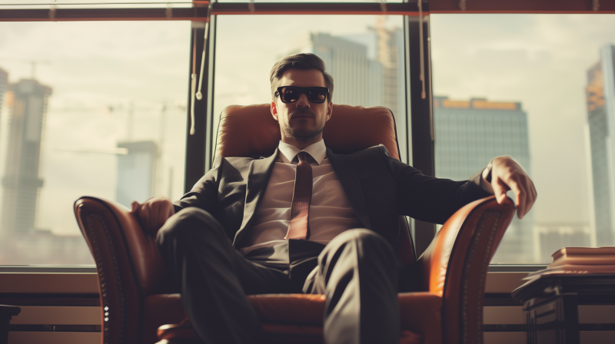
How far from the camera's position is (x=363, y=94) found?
2393 millimetres

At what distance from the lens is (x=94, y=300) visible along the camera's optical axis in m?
2.01

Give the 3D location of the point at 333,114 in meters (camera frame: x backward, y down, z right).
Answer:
(-1.90, -0.25, 0.11)

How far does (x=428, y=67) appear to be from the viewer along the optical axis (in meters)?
2.31

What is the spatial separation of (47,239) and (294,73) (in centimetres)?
152

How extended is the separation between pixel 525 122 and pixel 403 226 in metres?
1.13

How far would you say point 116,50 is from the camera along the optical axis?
7.98 ft

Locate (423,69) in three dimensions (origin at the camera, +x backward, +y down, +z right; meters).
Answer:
(-2.31, -0.53, 0.60)

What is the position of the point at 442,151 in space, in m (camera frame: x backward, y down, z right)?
(-2.32, -0.11, 0.70)

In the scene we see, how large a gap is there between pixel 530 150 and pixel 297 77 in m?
1.32

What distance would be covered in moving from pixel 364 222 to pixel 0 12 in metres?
2.24

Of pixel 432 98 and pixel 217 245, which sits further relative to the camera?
pixel 432 98

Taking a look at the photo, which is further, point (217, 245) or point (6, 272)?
point (6, 272)

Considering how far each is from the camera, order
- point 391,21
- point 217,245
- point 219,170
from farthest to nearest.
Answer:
1. point 391,21
2. point 219,170
3. point 217,245

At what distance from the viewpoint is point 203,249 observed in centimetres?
97

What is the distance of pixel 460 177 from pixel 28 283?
6.97 ft

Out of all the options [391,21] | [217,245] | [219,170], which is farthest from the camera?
[391,21]

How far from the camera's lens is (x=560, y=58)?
2.35 meters

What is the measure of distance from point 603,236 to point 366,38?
61.8 inches

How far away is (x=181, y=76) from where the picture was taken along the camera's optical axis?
2.38m

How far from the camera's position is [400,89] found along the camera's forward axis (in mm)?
2391

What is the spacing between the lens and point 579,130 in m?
2.29
